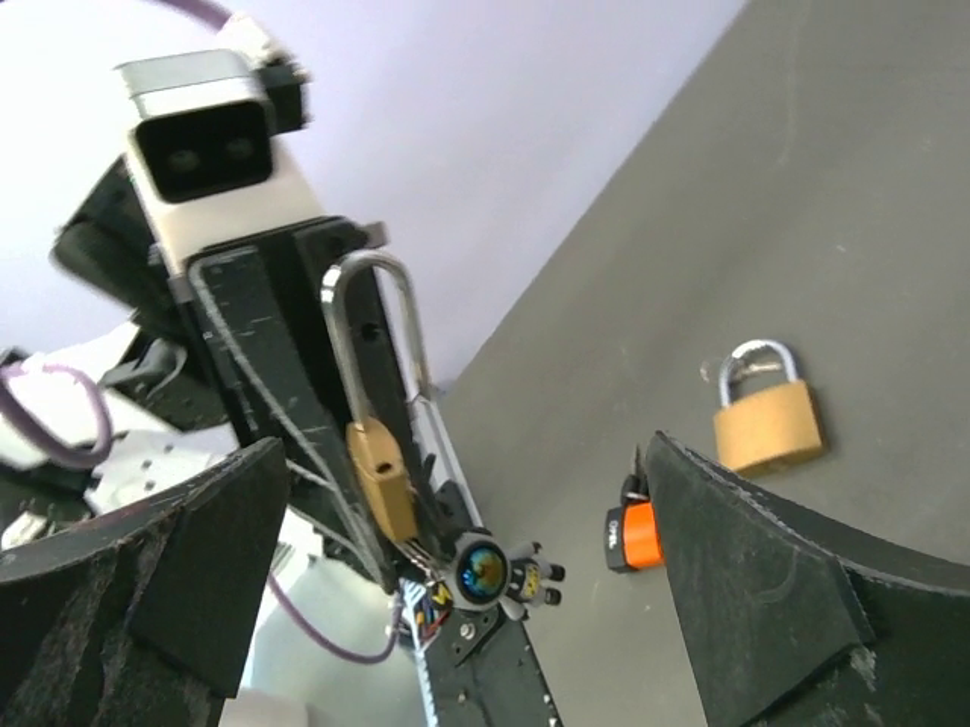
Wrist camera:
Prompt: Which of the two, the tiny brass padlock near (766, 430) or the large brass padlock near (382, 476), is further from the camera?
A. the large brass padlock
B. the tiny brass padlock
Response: B.

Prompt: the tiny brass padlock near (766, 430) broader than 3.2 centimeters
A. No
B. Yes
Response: B.

